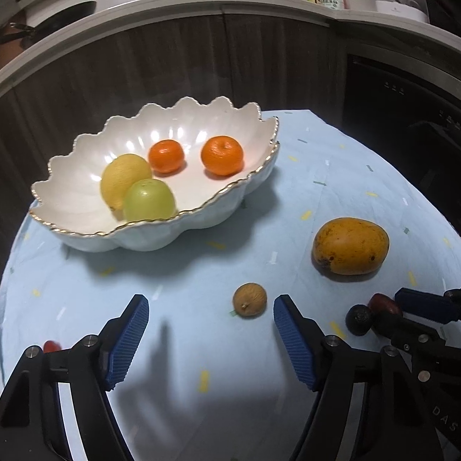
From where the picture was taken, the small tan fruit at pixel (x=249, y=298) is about one hundred thirty-four millimetres away.
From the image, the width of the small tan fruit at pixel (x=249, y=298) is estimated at twenty-two millimetres.
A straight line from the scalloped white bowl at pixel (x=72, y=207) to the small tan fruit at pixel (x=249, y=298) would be two hundred seventeen millimetres long.
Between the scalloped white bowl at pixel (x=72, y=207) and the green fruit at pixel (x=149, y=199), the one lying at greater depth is the scalloped white bowl.
